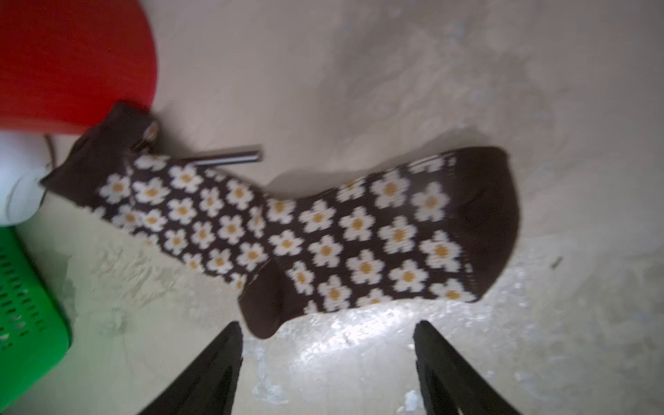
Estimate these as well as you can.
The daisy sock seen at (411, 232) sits 0.075 meters from the gripper's fingertips.
